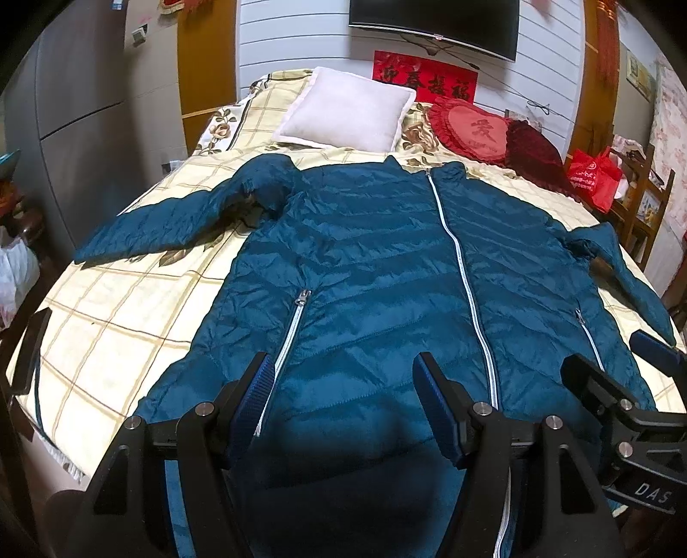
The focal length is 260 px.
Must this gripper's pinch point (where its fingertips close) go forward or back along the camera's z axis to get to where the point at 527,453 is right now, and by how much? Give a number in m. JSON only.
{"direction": "back", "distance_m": 0.073}

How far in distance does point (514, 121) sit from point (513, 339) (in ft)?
4.122

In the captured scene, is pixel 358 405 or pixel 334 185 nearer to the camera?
pixel 358 405

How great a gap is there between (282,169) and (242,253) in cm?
15.9

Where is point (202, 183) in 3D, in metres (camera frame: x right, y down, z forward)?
(-0.315, -0.234, 0.497)

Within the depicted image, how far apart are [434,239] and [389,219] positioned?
72 millimetres

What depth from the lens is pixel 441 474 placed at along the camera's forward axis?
0.129 meters

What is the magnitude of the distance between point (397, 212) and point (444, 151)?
0.781 meters

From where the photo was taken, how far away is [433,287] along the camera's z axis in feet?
0.849

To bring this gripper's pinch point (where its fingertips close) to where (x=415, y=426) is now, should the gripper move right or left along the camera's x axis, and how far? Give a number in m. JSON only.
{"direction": "right", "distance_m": 0.048}

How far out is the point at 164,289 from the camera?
27.4 centimetres

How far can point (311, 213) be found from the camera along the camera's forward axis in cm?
34.7

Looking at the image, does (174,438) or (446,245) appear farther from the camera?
(446,245)

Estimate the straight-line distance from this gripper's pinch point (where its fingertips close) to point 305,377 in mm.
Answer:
68

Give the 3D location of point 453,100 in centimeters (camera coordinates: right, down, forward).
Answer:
(49.0, -83.7, 88.5)

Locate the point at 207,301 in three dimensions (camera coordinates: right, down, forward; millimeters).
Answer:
(-152, 14, 266)

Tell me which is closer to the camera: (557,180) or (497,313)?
(497,313)

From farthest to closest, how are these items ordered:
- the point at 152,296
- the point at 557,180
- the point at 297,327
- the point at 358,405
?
the point at 557,180 > the point at 152,296 > the point at 297,327 > the point at 358,405

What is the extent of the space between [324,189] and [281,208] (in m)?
0.103

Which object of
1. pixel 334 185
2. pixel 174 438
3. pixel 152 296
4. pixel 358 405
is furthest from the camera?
pixel 334 185

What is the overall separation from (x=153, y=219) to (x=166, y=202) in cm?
5.7

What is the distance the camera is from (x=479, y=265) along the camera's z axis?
29.4 centimetres

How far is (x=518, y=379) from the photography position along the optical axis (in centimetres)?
18.1

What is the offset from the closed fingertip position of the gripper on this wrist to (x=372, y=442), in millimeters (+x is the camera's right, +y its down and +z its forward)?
(18, 63, 16)

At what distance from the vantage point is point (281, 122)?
72.0cm

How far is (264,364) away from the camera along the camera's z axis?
10.7 cm

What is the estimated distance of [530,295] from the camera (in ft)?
0.836
